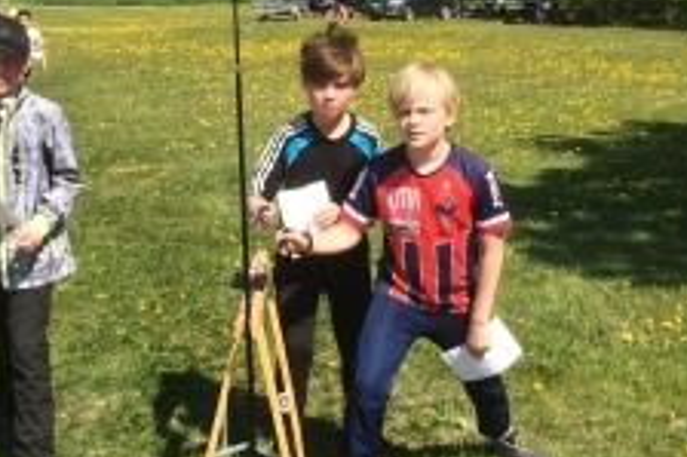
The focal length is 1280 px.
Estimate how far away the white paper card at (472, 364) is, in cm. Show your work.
Opposite edges: (454, 376), (514, 335)
Real size ≈ 30.7 cm
Size in pixels = √((514 − 454)² + (376 − 335)²) = 73 px
Depth = focal length × real size / size in pixels = 1280 × 30.7 / 73 = 538.3 cm
